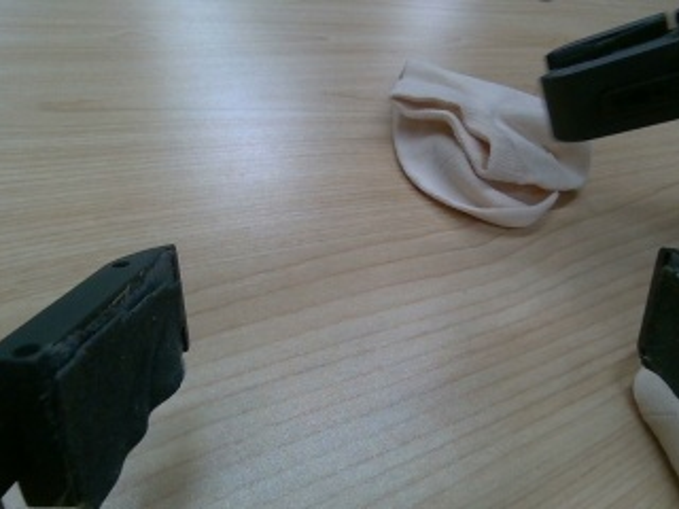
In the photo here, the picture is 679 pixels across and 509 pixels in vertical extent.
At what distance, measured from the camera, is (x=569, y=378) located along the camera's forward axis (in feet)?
0.45

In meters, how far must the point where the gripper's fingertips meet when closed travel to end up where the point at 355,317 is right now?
0.03

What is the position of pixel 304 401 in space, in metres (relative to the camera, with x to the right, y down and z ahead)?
(-0.009, 0.038, 0.120)

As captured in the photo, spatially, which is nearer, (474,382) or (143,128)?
(474,382)

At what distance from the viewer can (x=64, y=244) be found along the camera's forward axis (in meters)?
0.14

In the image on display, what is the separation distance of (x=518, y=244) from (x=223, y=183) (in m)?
0.11

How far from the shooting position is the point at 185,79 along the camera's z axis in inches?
8.31

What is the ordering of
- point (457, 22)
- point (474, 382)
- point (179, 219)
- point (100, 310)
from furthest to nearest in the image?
point (457, 22)
point (179, 219)
point (474, 382)
point (100, 310)

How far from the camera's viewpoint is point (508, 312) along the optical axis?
5.98 inches

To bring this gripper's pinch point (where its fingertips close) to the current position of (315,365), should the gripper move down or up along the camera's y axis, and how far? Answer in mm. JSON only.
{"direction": "down", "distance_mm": 23}

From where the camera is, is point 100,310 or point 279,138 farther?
point 279,138

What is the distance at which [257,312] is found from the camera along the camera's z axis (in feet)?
0.45

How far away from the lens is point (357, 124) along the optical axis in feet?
0.70

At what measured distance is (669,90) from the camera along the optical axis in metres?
0.14

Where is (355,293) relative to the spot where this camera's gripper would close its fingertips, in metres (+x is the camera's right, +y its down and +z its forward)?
(-0.011, 0.005, 0.034)

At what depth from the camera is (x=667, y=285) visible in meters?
0.08

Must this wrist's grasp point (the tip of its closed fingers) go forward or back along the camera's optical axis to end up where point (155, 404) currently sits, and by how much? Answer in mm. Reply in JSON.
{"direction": "back", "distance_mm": 32}

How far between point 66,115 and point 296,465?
0.16m

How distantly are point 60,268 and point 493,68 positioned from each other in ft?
0.84

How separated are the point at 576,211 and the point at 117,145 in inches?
7.42

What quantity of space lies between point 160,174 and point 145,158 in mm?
11

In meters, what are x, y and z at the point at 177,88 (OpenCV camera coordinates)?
(-0.070, -0.073, 0.205)

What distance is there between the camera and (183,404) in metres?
0.12

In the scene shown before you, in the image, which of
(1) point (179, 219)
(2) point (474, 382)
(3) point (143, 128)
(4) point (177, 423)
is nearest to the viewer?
(4) point (177, 423)

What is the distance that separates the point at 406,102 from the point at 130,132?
0.365 feet

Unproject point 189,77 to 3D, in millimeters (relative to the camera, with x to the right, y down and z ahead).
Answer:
(-67, -80, 212)

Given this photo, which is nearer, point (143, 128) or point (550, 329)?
point (550, 329)
